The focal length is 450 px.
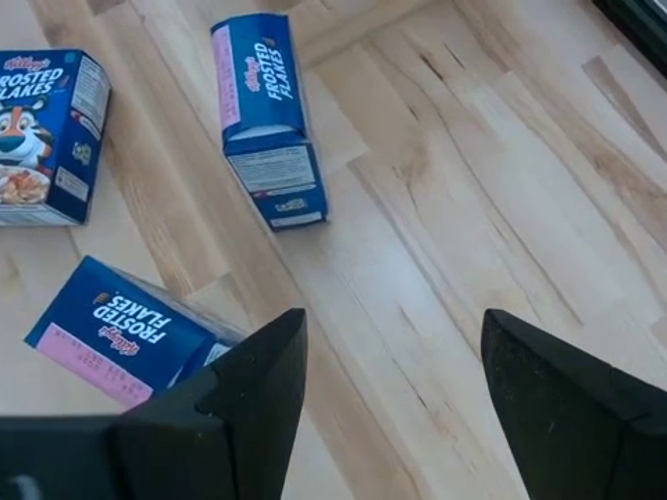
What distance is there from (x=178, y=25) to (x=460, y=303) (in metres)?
0.321

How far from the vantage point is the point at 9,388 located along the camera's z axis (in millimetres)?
305

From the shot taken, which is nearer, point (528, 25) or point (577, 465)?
point (577, 465)

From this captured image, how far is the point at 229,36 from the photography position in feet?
0.709

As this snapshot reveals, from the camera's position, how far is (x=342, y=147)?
0.337 metres

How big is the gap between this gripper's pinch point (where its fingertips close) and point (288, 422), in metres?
0.036

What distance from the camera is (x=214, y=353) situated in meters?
0.184

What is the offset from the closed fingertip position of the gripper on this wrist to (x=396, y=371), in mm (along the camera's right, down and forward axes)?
(25, 60, 180)

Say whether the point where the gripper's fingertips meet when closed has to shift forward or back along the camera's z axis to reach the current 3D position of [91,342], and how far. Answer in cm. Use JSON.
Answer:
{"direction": "forward", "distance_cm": 7.4}

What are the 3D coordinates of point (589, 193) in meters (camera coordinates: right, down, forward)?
(0.184, -0.040, 0.311)

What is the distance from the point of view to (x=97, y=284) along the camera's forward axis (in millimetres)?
191

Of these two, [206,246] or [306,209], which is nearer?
[306,209]

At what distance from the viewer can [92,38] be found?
383 millimetres

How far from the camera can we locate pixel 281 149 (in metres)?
0.211

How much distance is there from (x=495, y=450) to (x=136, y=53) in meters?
0.401

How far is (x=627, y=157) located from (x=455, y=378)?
20.6cm

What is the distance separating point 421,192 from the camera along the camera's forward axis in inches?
12.66

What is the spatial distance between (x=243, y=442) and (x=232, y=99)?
0.176 meters

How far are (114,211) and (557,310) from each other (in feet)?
1.051

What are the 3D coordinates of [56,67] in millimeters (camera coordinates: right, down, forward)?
(-196, -129, 324)

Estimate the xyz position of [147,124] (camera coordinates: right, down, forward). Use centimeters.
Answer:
(-14.4, -9.8, 35.5)

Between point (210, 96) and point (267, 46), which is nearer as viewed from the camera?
point (267, 46)

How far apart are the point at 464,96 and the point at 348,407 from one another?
0.244 meters

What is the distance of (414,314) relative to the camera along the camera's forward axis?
29.7cm

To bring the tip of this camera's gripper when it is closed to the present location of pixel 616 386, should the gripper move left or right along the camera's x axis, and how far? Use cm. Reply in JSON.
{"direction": "right", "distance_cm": 2.7}

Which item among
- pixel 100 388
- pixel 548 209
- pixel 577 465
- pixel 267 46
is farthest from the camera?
pixel 548 209

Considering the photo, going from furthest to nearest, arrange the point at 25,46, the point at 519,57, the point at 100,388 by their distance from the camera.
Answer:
the point at 25,46 → the point at 519,57 → the point at 100,388
